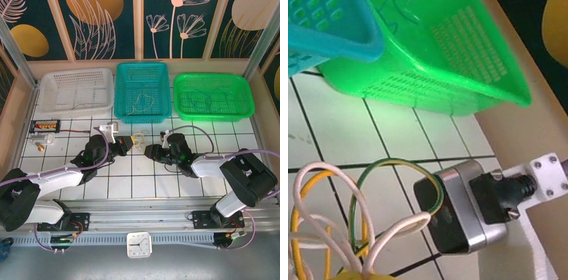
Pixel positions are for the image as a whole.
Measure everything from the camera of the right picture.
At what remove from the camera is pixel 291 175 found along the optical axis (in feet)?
1.002

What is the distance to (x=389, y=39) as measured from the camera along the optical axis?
332mm

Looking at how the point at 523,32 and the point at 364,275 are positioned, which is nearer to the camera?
the point at 364,275

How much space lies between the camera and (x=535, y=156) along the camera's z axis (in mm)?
734

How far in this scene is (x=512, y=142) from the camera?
0.750 metres

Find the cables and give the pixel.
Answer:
[321,226]

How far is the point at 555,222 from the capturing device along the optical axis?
712 mm

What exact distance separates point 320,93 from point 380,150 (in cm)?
8.4

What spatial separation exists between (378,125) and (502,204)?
0.263 meters

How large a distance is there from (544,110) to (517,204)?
0.549m

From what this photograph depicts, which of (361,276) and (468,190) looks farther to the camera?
(468,190)

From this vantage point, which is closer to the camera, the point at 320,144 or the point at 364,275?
the point at 364,275

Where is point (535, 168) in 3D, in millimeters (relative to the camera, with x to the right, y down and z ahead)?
(49, 13, 208)

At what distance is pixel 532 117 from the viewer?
737mm

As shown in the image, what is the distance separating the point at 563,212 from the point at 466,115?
0.228m

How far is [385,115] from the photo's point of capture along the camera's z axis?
1.532 ft

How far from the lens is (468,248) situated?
0.202 metres

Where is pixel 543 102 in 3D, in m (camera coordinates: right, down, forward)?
(0.185, -0.062, 0.730)
